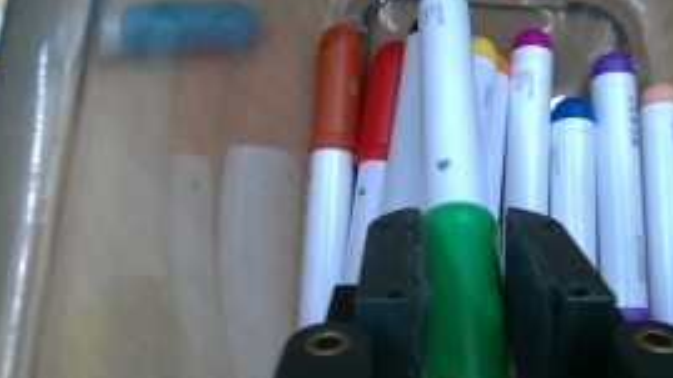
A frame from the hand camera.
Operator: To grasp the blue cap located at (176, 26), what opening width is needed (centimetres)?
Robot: 1.6 centimetres
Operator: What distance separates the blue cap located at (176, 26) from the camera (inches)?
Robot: 7.3 inches
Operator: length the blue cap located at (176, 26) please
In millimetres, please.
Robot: 45 millimetres
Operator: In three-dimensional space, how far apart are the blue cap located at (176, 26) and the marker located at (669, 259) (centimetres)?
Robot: 18.1 centimetres
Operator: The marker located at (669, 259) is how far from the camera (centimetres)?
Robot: 17.2 centimetres
